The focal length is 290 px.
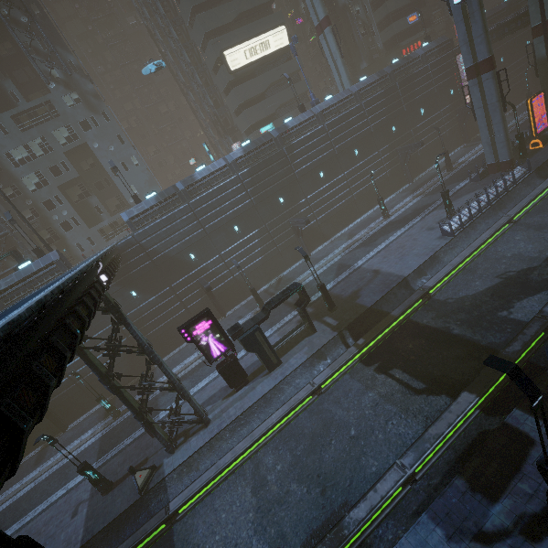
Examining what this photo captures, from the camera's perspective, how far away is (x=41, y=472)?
22.8 meters

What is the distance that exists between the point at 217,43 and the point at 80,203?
27.6 meters

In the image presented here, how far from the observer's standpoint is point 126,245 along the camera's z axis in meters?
26.9

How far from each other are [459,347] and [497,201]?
1596 cm

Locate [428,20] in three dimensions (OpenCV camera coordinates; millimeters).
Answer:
(25680, -42247, 49224)

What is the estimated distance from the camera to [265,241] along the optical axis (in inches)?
1284

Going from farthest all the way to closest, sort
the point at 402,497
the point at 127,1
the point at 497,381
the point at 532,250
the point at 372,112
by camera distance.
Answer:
the point at 127,1
the point at 372,112
the point at 532,250
the point at 497,381
the point at 402,497

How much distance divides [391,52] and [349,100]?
2360 centimetres

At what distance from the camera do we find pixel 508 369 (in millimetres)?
6918

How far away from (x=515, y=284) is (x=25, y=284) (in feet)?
120

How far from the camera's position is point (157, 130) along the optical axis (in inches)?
2361

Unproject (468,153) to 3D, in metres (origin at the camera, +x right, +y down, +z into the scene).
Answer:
(25.23, -15.69, 38.56)

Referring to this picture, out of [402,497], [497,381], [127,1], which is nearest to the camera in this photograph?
[402,497]

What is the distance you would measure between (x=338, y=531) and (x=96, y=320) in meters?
25.4

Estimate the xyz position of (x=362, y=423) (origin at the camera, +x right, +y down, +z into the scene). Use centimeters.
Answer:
(446, 753, 1496)

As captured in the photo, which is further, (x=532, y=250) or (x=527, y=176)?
(x=527, y=176)

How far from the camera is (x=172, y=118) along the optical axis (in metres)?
60.5

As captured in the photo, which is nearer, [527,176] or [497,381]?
[497,381]

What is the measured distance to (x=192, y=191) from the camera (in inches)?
1143

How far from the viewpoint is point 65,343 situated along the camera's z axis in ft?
23.6

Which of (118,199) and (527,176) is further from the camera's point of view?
(118,199)

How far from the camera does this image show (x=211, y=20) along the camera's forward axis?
37.3 meters

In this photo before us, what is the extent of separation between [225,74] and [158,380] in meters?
38.8
